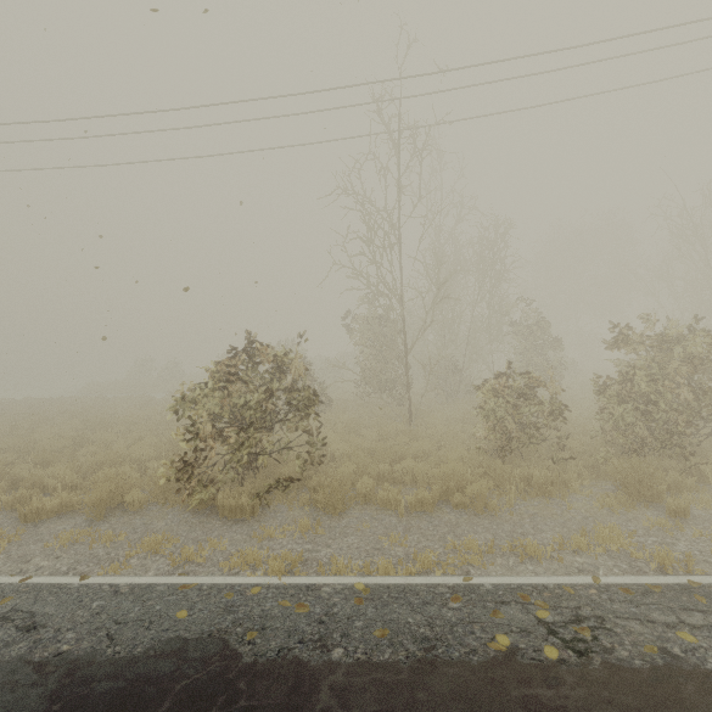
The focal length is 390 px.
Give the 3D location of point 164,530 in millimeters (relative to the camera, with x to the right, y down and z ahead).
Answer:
(-3078, 2793, 6238)

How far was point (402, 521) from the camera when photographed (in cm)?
662

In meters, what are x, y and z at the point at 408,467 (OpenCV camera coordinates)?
(1.13, 2.44, 8.62)

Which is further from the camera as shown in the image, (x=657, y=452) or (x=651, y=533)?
(x=657, y=452)

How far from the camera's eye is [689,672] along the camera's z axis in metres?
3.30

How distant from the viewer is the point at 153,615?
4.15 metres

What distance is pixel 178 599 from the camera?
4.43 m

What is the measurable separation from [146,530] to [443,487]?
529 centimetres

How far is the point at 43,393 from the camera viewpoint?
113 feet

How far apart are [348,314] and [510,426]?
393 inches

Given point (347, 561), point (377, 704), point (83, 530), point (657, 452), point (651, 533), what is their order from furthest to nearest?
1. point (657, 452)
2. point (83, 530)
3. point (651, 533)
4. point (347, 561)
5. point (377, 704)

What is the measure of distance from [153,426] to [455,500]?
12253 millimetres

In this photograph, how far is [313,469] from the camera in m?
8.95

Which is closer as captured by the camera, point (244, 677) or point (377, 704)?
point (377, 704)

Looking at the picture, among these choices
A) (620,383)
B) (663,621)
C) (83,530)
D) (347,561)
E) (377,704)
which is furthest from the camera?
(620,383)

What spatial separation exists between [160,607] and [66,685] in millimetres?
1061

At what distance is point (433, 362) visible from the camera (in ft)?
54.6

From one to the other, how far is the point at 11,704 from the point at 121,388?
32.1 m

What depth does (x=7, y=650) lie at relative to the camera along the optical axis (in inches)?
144

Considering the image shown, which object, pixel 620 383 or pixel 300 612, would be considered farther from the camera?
pixel 620 383

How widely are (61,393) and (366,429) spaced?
108 feet

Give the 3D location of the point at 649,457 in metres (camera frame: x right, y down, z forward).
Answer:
(6.05, 2.08, 8.34)

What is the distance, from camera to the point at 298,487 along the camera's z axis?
335 inches
